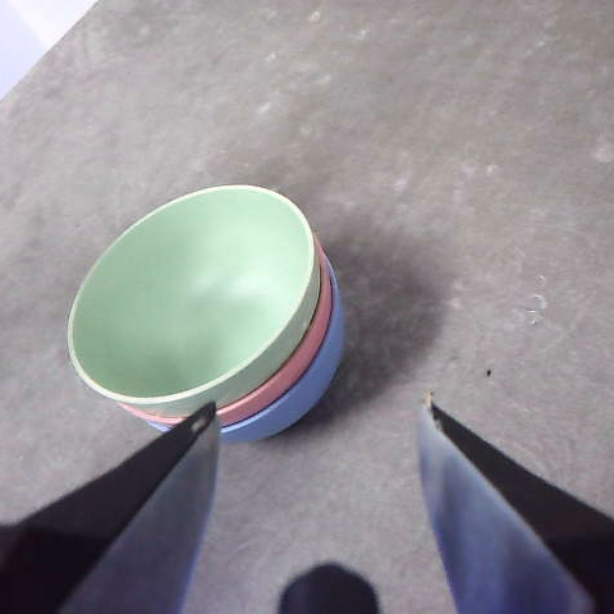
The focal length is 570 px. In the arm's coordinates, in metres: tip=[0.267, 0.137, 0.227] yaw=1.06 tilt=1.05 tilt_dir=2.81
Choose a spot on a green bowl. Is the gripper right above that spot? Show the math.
Green bowl: at (195, 307)
Where the gripper would land: (441, 601)
Error right in the image ≈ -0.144 m
Error up in the image ≈ 0.186 m
Image right, in the arm's axes = (cos(yaw), sin(yaw)) = (cos(1.06), sin(1.06)) = (0.489, 0.872)
Image up, in the arm's axes = (-sin(yaw), cos(yaw)) = (-0.872, 0.489)
Move = error right · image right + error up · image up = -0.144 · (0.489, 0.872) + 0.186 · (-0.872, 0.489) = (-0.233, -0.035) m
Goal = tip + move = (0.267, 0.137) + (-0.233, -0.035) = (0.034, 0.102) m
Length of the move = √((-0.233)² + (-0.035)²) = 0.236 m
Lined up (within 0.02 m)? 0.236 ≥ 0.02, so no
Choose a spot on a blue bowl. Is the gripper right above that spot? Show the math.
Blue bowl: at (299, 399)
Where the gripper would land: (441, 601)
Error right in the image ≈ -0.060 m
Error up in the image ≈ 0.096 m
Image right, in the arm's axes = (cos(yaw), sin(yaw)) = (cos(1.06), sin(1.06)) = (0.489, 0.872)
Image up, in the arm's axes = (-sin(yaw), cos(yaw)) = (-0.872, 0.489)
Move = error right · image right + error up · image up = -0.060 · (0.489, 0.872) + 0.096 · (-0.872, 0.489) = (-0.113, -0.005) m
Goal = tip + move = (0.267, 0.137) + (-0.113, -0.005) = (0.154, 0.132) m
Length of the move = √((-0.113)² + (-0.005)²) = 0.113 m
Lined up (within 0.02 m)? 0.113 ≥ 0.02, so no
